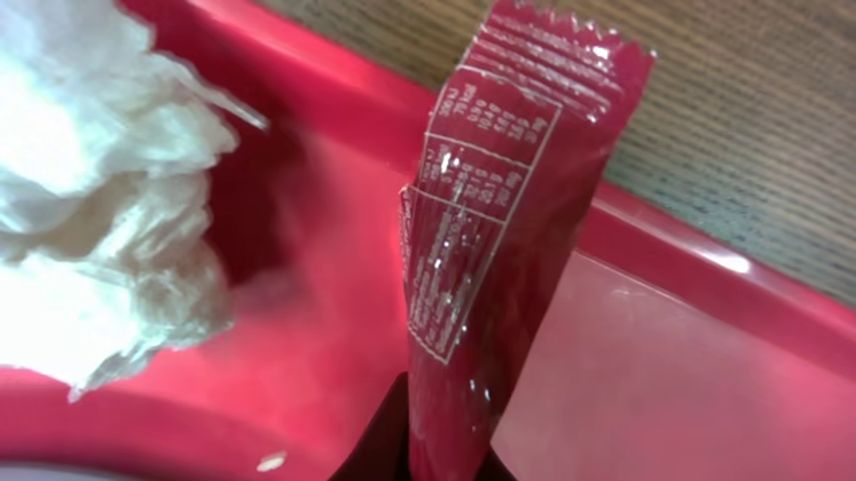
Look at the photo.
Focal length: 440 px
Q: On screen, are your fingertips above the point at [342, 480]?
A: yes
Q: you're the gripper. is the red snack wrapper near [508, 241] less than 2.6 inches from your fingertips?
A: yes
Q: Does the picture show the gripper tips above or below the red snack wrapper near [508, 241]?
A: below
